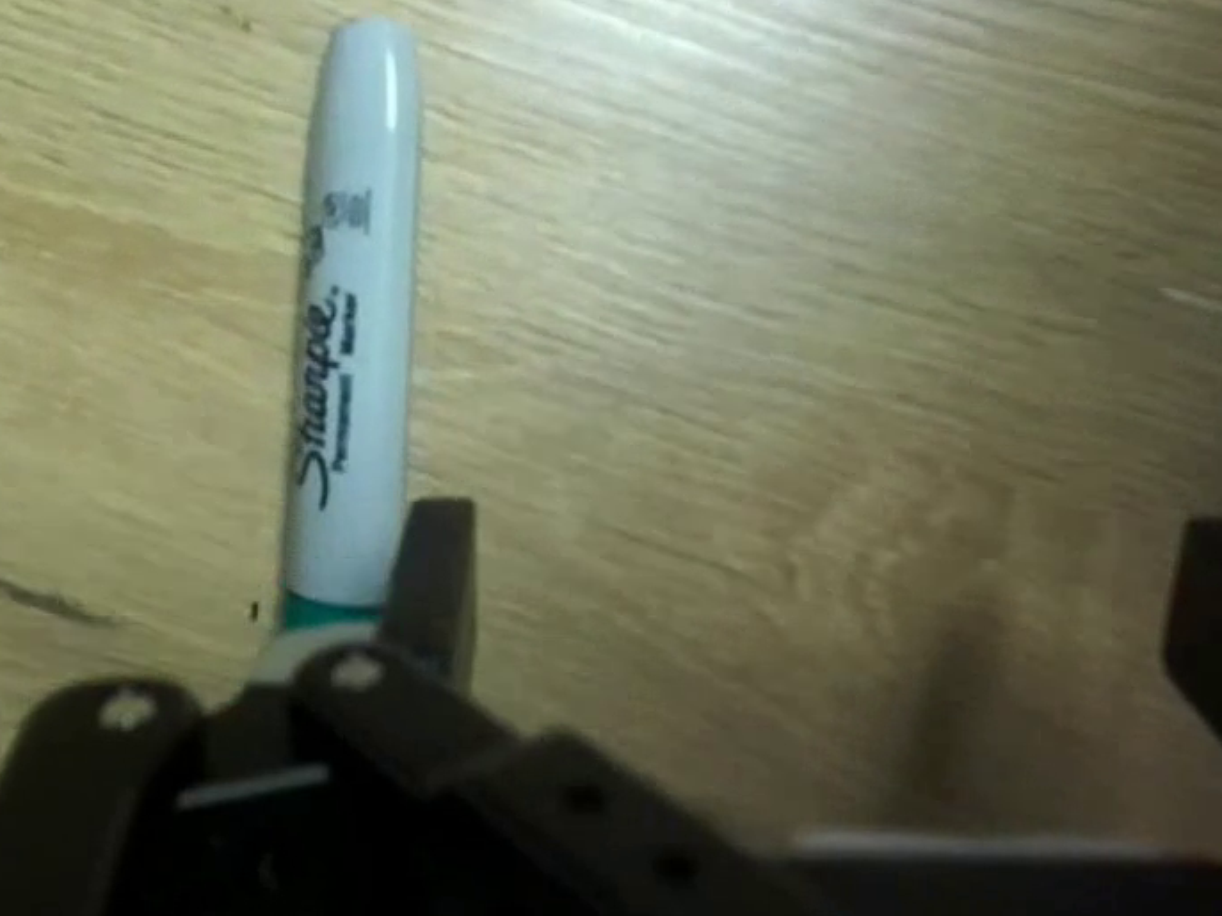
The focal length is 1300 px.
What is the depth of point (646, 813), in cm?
9.1
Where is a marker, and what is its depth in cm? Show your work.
Location: (356, 255)
Edges: (294, 346), (409, 356)
Size in pixels = sqrt((409 - 294)**2 + (356 - 346)**2) = 115 px
Real size ~ 1.8 cm
Depth = focal length * real size / size in pixels = 1300 * 1.8 / 115 = 20.3 cm
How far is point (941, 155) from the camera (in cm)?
21.1
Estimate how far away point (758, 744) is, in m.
0.223
